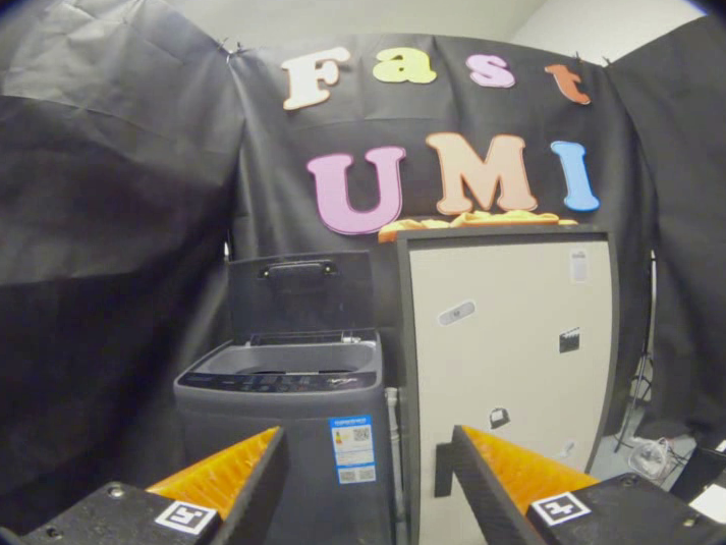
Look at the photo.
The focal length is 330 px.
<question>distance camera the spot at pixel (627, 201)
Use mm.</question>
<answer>887 millimeters.</answer>
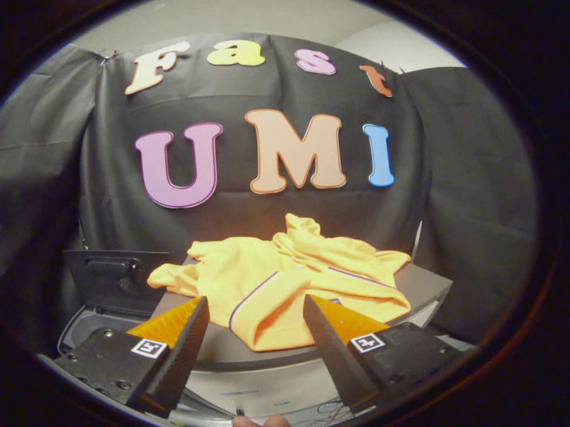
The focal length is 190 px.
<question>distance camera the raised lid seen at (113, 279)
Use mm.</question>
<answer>284 millimeters.</answer>
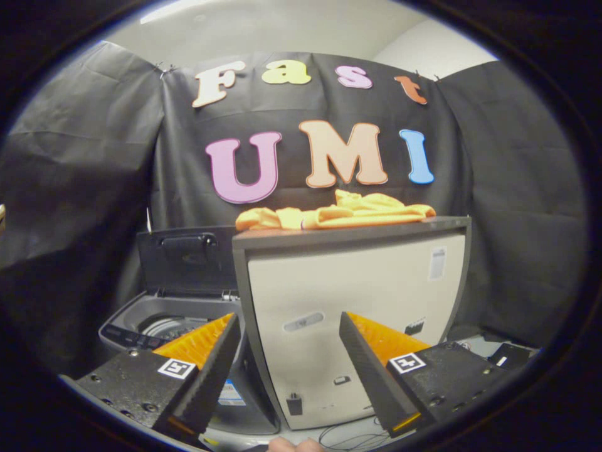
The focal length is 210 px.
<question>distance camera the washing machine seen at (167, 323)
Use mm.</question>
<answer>440 millimeters.</answer>
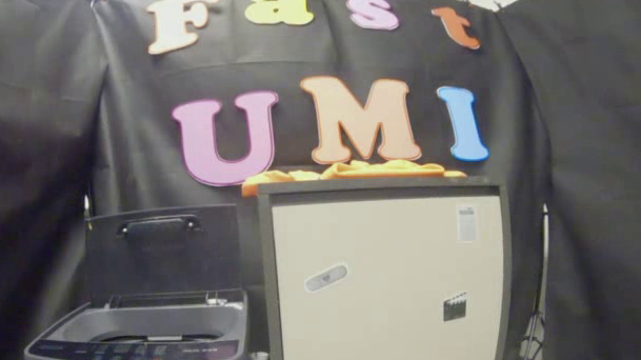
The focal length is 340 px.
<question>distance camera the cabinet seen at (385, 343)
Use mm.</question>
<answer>381 millimeters.</answer>
